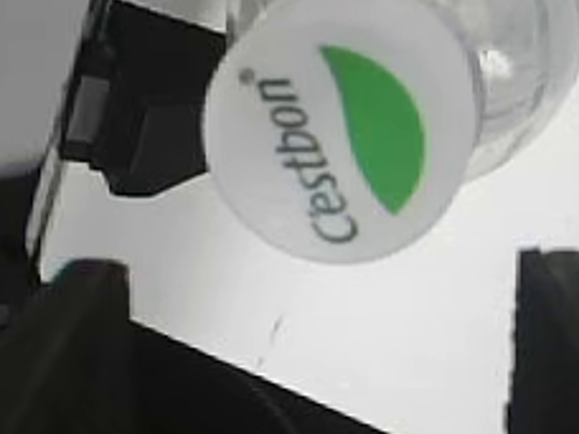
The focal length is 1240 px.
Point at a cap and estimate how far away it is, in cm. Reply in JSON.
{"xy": [344, 107], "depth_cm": 14.1}
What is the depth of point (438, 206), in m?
0.143
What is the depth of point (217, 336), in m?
0.351
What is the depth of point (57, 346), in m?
0.097
